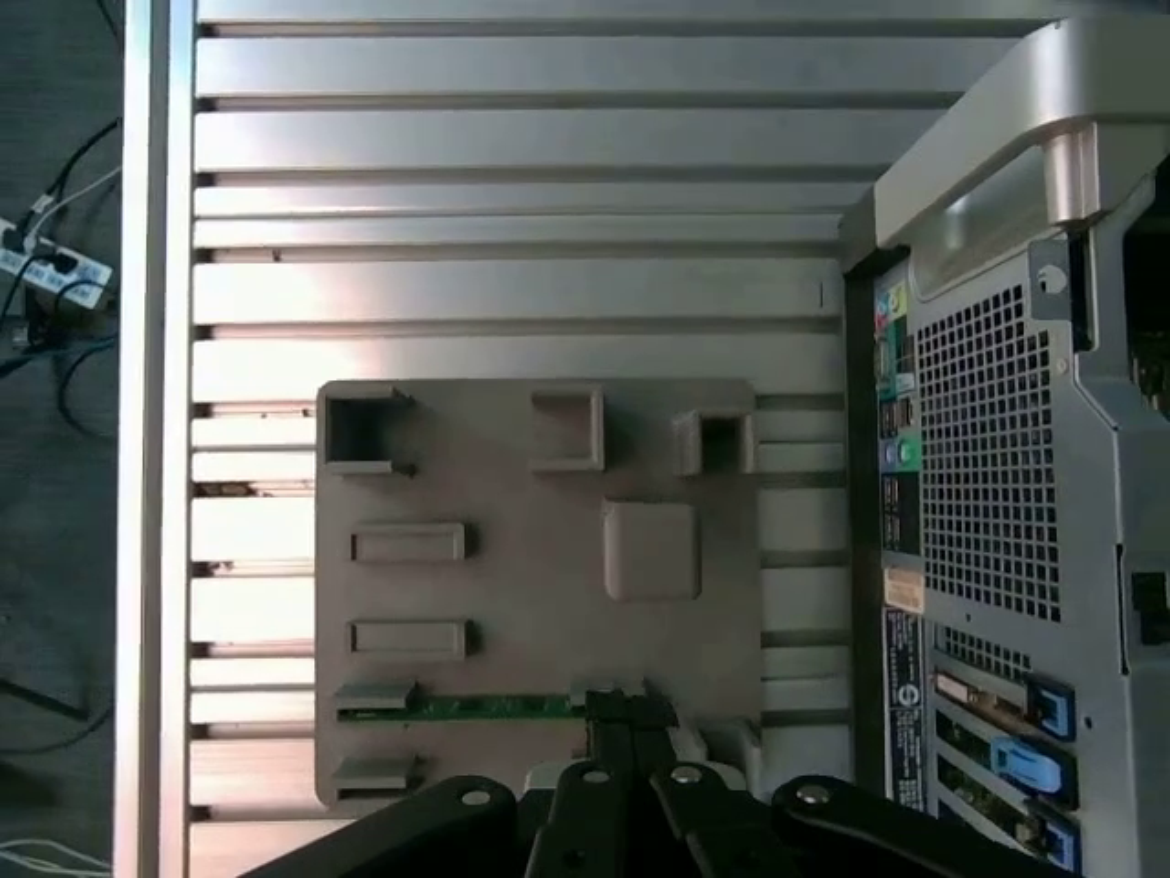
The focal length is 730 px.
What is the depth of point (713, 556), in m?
0.357
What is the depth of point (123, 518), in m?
0.357
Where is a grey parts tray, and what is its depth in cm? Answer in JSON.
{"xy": [534, 540], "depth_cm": 35.4}
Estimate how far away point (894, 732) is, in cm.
34.2
